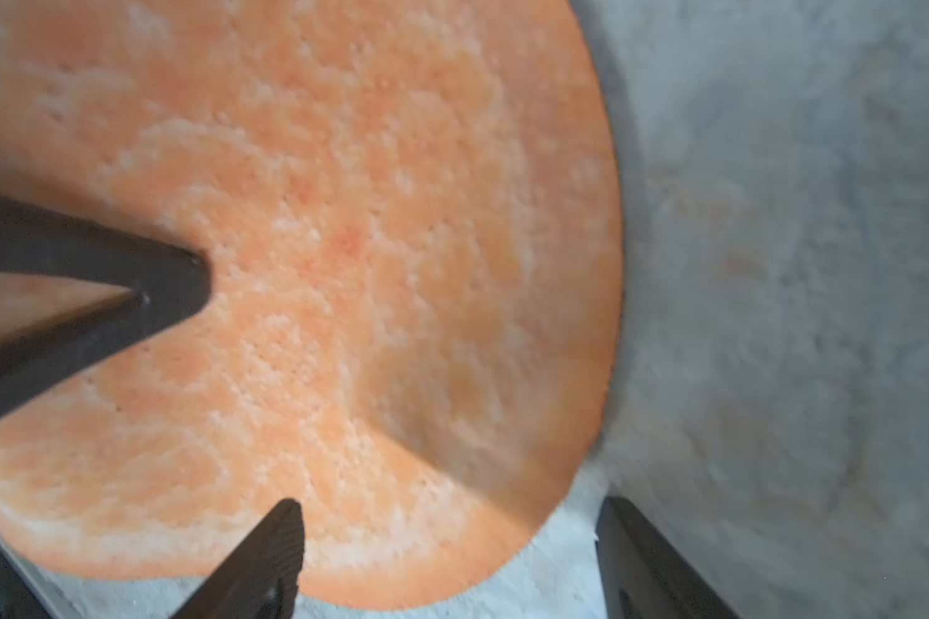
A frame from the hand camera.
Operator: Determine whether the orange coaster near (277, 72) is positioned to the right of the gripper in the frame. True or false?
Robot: false
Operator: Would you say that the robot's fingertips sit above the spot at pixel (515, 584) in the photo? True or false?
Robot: true
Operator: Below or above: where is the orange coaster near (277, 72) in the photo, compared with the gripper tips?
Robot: above
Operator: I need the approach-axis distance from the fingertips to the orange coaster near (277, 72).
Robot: 38 mm
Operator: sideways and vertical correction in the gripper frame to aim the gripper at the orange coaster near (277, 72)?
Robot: 39 mm to the left / 83 mm up
